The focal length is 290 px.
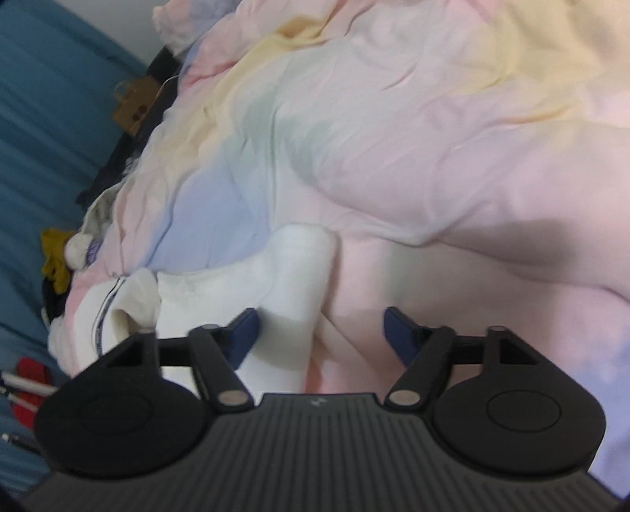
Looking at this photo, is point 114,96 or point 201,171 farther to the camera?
point 114,96

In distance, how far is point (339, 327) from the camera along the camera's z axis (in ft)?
0.60

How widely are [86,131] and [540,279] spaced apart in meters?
1.77

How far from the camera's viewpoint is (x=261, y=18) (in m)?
0.37

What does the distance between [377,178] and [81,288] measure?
0.62 m

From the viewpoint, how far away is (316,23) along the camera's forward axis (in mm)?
313

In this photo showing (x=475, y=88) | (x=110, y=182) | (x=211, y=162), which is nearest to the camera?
(x=475, y=88)

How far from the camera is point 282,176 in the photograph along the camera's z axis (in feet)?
0.82

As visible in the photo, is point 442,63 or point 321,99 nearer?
point 442,63

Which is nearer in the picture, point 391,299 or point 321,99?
point 391,299

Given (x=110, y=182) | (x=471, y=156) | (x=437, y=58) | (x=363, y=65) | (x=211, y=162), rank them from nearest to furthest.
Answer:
(x=471, y=156) → (x=437, y=58) → (x=363, y=65) → (x=211, y=162) → (x=110, y=182)

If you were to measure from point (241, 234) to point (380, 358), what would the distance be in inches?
6.70

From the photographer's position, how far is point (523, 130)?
0.12 meters

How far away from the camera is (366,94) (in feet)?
0.72

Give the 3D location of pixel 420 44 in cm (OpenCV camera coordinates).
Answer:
(9.4, -19.1, 21.5)

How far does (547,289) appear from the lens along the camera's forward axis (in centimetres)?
12.1

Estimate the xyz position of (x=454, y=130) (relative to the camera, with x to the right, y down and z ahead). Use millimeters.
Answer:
(83, -73, 158)

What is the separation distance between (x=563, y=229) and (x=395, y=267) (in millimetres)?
104

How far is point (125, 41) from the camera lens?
3.416 feet

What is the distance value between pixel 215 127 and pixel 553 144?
0.37 metres

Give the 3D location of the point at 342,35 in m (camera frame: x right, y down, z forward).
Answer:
(0.028, -0.267, 0.298)

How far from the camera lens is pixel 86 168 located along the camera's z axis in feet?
3.67

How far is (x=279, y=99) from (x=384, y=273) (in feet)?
0.68
